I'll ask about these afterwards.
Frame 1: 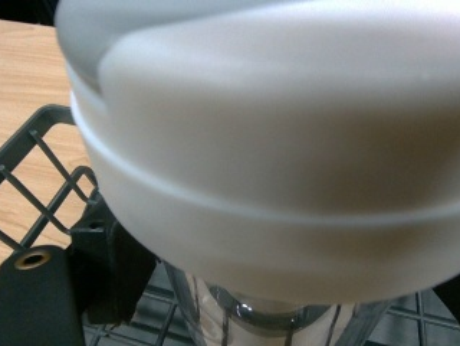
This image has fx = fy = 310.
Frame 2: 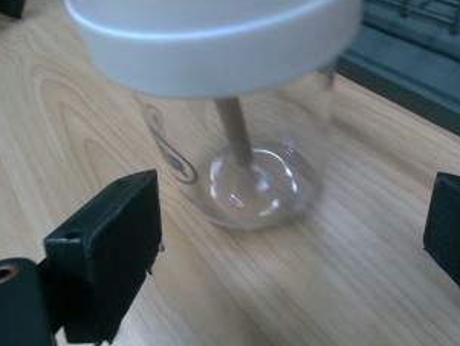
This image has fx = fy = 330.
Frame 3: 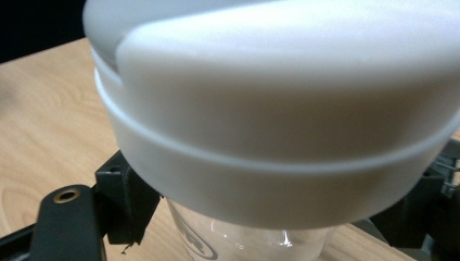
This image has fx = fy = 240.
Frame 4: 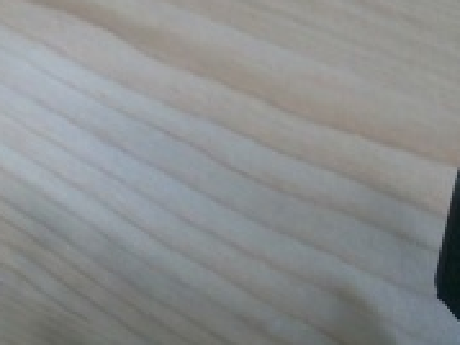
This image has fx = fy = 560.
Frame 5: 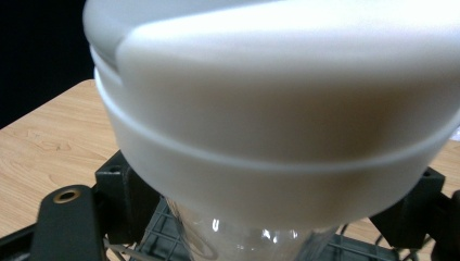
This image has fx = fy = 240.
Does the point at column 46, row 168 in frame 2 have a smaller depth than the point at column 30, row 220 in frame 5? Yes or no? Yes
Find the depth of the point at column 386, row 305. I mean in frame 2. 12.4 centimetres
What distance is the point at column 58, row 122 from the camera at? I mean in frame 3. 28.2 centimetres
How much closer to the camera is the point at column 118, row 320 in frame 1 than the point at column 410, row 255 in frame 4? 5.4 centimetres
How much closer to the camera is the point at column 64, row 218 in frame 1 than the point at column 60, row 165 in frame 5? 11.1 centimetres
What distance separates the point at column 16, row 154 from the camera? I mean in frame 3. 24.3 centimetres
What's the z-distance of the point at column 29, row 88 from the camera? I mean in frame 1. 33.0 centimetres
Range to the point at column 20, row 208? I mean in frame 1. 24.0 centimetres
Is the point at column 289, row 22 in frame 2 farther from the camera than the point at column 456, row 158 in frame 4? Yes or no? No
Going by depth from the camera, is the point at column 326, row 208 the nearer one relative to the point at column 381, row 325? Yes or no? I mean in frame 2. No
